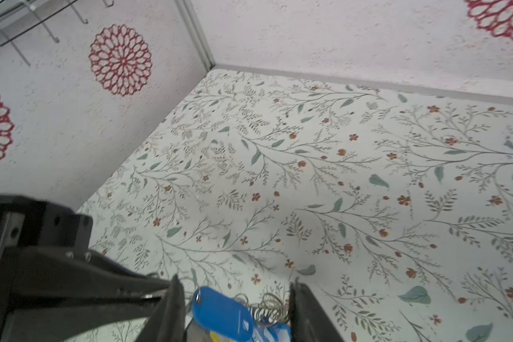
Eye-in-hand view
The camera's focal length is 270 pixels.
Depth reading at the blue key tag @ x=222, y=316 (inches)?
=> 6.7
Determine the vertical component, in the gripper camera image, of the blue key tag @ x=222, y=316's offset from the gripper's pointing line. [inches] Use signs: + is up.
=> -3.1
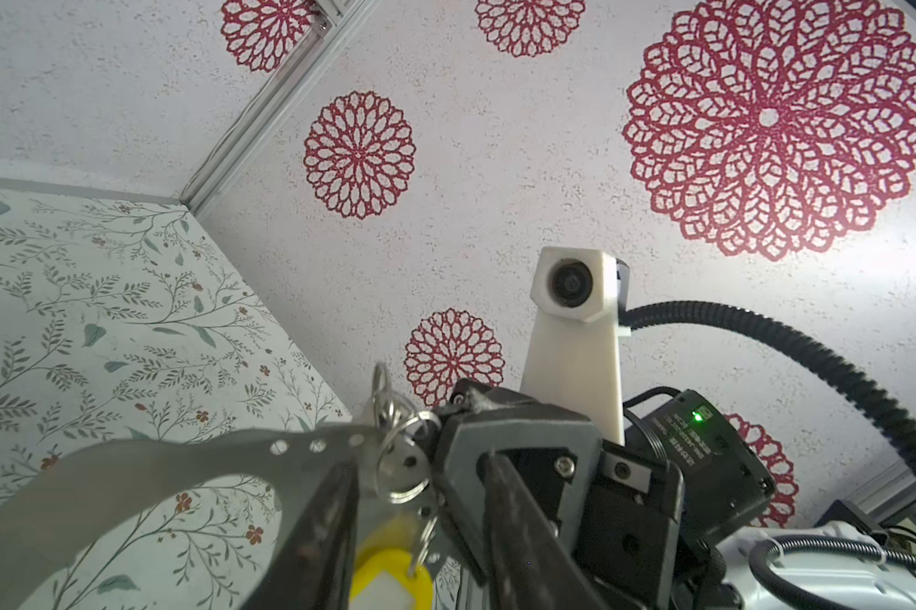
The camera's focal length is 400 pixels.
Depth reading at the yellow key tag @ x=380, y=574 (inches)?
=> 4.3
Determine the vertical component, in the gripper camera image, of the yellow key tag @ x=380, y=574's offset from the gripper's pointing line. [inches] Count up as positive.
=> -1.4
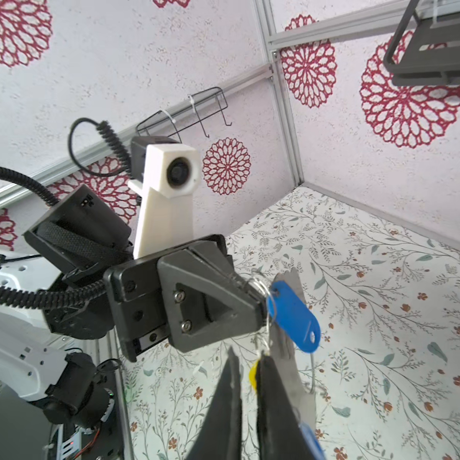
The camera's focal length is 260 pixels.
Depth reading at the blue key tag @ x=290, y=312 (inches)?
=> 5.8
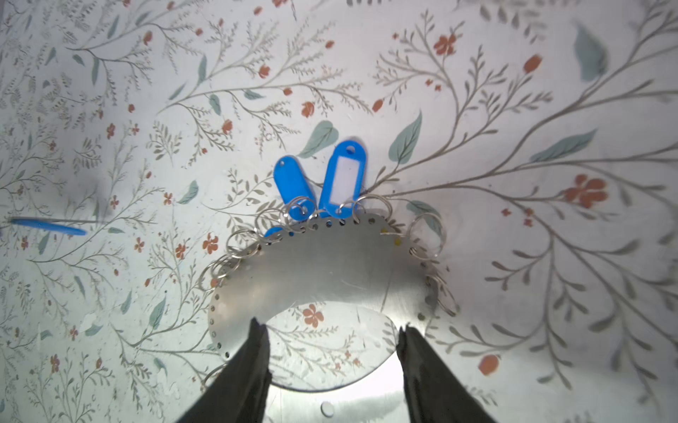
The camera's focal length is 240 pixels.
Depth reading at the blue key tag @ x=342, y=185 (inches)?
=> 6.0
